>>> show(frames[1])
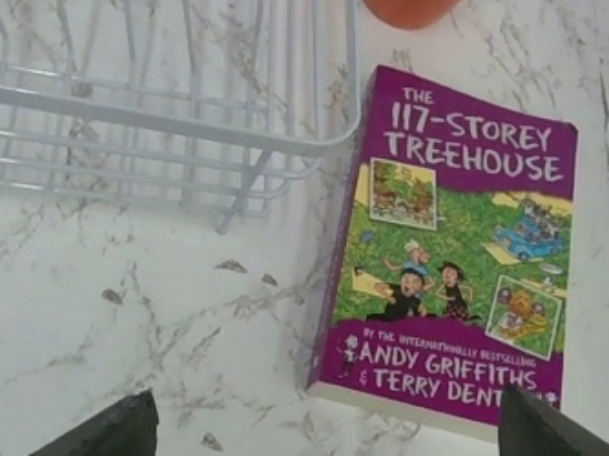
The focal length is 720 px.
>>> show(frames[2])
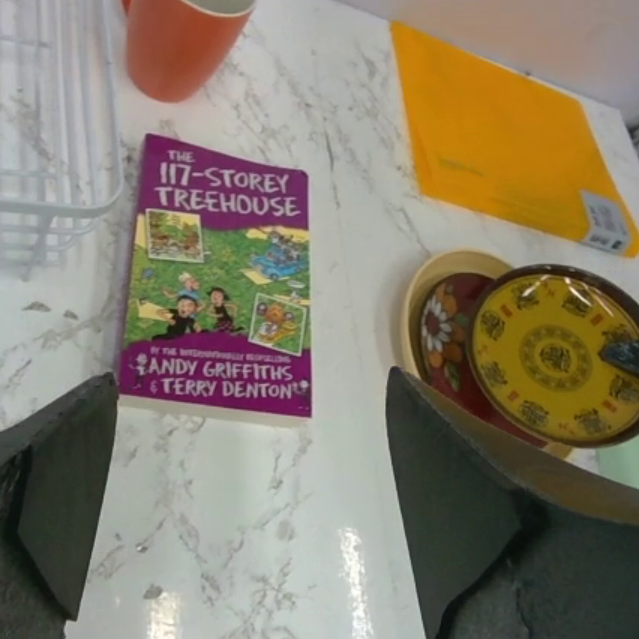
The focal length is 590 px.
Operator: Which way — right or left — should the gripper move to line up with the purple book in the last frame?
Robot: left
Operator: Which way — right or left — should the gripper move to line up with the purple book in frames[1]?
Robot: right
